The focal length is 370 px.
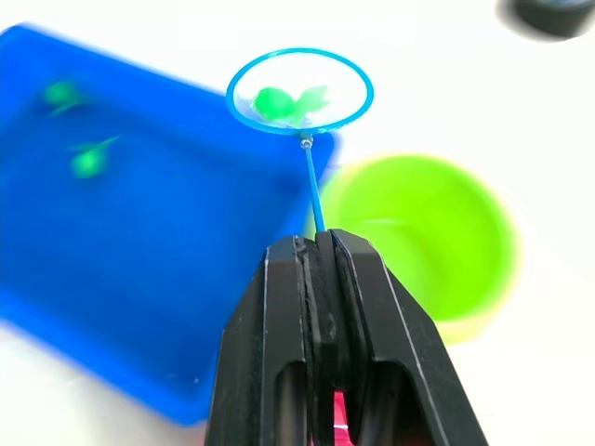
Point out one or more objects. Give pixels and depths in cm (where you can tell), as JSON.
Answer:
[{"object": "net hoop", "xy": [299, 91]}, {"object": "green bucket", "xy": [436, 235], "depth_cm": 24.3}]

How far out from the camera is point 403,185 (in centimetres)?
23.8

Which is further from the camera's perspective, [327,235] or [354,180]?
[354,180]

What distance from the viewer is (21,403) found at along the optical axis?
0.22 metres

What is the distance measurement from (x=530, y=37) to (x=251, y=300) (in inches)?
19.81

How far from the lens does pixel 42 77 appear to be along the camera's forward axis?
12.06 inches

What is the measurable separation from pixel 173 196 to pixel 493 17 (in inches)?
16.96

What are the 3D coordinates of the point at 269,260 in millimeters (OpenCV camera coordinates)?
(-6, 8, 73)

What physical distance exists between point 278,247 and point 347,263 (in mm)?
15

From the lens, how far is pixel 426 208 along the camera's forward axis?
243 mm

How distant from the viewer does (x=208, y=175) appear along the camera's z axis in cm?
29.4

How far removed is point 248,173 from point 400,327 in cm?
24.7

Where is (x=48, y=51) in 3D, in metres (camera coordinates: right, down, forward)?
(-0.202, -0.137, 0.291)

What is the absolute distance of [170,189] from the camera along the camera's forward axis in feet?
0.94

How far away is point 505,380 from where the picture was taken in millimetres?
236

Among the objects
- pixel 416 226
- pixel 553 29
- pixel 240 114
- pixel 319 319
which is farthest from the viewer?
pixel 553 29

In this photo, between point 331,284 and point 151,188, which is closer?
point 331,284

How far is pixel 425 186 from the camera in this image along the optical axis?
23.6 centimetres
